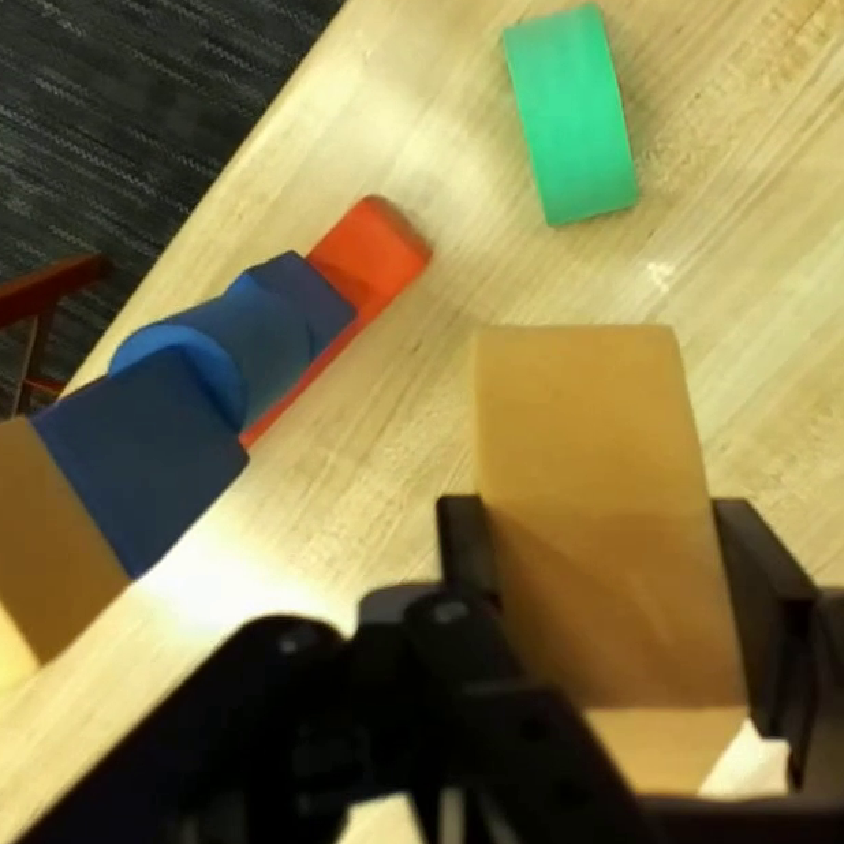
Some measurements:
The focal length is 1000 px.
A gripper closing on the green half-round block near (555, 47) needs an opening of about four centimetres.
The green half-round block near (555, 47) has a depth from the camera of thirty-seven centimetres.
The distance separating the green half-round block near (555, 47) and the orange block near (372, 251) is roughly ten centimetres.
